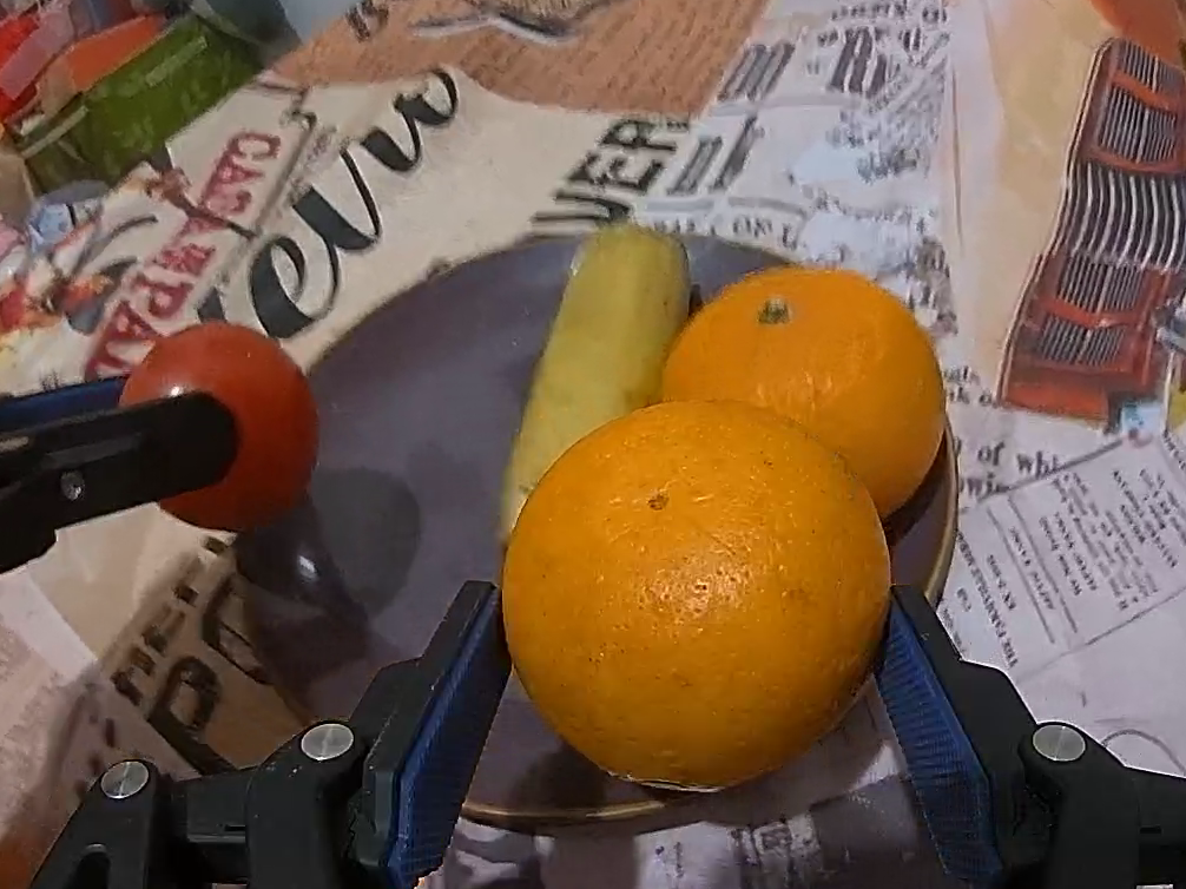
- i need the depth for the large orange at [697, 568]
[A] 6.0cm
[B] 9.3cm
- [B] 9.3cm
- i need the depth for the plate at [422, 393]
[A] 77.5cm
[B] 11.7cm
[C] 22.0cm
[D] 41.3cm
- [C] 22.0cm
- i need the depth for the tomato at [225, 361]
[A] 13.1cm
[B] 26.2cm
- [A] 13.1cm
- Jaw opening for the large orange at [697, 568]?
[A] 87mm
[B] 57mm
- [B] 57mm
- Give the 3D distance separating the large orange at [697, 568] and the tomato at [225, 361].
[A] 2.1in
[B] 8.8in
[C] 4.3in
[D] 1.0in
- [C] 4.3in
